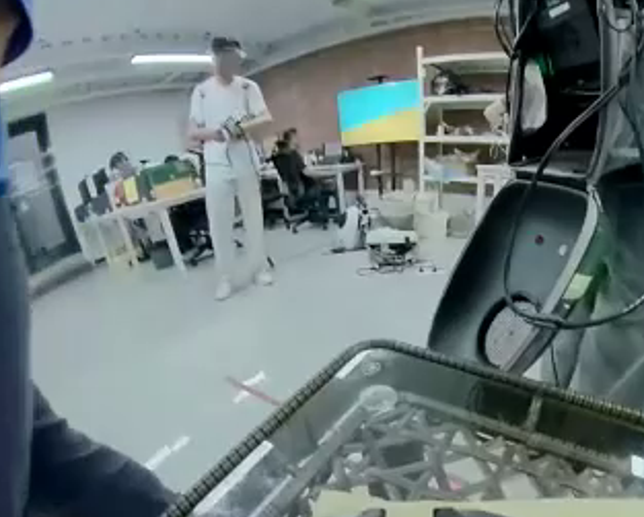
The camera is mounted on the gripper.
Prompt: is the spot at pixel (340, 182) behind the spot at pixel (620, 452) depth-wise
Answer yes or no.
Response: yes

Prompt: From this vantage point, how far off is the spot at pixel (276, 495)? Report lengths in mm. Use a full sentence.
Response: From the lens, the spot at pixel (276, 495) is about 171 mm away.

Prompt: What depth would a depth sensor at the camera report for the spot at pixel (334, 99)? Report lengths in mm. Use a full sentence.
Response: Looking through the camera, the spot at pixel (334, 99) is about 4324 mm away.

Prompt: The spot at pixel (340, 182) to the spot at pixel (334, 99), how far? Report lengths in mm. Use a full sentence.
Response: The straight-line distance between the spot at pixel (340, 182) and the spot at pixel (334, 99) is 1211 mm.

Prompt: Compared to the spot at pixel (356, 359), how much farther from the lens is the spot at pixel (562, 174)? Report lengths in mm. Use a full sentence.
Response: The depth of the spot at pixel (562, 174) exceeds that of the spot at pixel (356, 359) by 159 mm.

